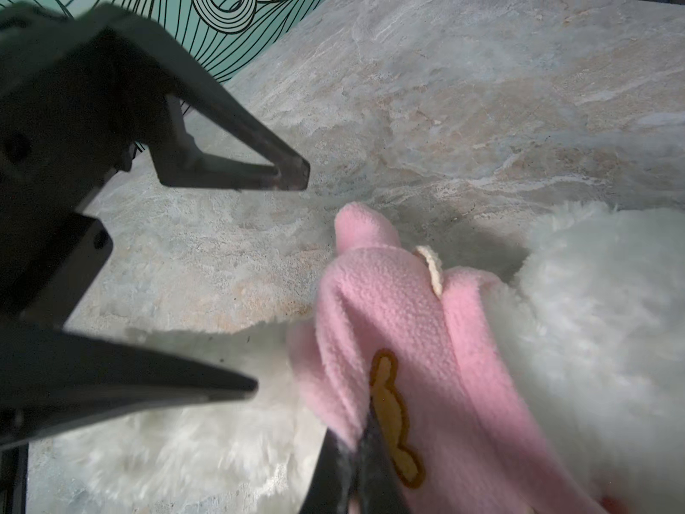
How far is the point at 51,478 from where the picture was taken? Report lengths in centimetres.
Somewhere near 26.4 centimetres.
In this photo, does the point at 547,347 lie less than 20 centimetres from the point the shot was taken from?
yes
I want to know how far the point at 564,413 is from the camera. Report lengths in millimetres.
Around 87 millimetres.
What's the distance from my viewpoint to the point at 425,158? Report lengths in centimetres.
About 27.4 centimetres.
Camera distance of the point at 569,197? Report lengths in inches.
Close to 8.2 inches.
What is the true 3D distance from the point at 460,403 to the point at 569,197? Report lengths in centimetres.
I get 19.5 centimetres.
